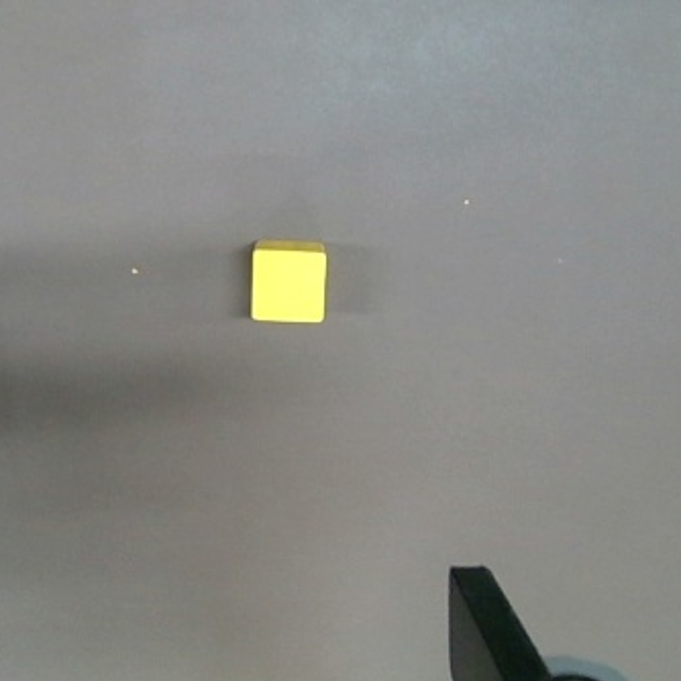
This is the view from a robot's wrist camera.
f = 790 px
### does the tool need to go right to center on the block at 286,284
yes

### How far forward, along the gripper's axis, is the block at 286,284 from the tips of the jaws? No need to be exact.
376 millimetres

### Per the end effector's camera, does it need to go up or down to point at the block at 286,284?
up

